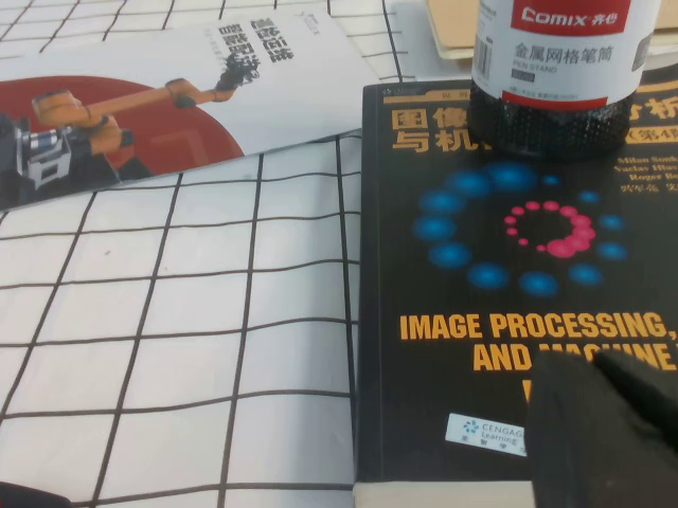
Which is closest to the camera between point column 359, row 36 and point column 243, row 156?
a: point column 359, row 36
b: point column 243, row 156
b: point column 243, row 156

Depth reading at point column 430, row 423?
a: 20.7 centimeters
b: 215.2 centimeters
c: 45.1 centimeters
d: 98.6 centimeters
a: 20.7 centimeters

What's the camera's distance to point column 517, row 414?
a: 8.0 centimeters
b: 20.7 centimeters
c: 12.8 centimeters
b: 20.7 centimeters

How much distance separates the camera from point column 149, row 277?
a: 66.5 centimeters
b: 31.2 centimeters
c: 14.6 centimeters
b: 31.2 centimeters

